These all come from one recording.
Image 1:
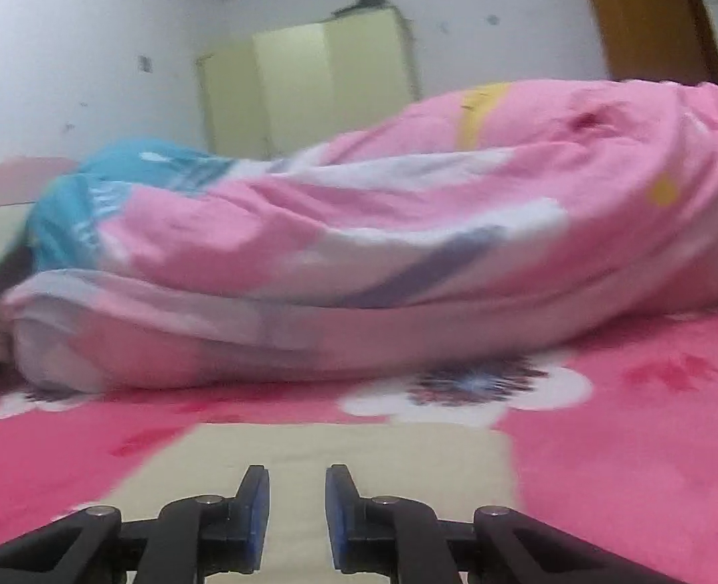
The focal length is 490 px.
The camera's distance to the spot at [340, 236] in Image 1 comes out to 19.2 in.
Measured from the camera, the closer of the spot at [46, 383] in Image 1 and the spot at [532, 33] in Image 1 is the spot at [46, 383] in Image 1.
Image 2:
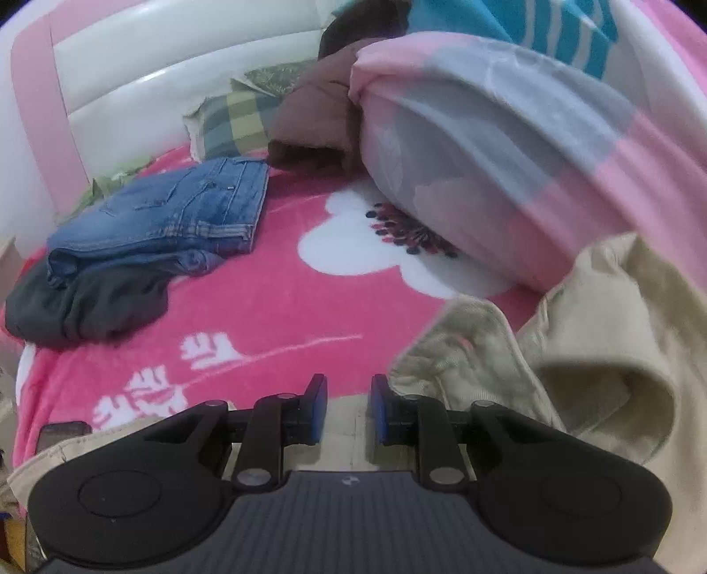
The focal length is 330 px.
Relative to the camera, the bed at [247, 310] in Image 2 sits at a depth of 9.6 in.
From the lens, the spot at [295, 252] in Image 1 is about 19.6 in away.
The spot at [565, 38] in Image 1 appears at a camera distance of 90.4 in.
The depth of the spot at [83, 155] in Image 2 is 19.4 in.
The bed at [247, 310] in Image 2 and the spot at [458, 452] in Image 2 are 8.1 in apart.
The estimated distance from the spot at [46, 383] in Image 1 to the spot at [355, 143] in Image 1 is 22.8 in.
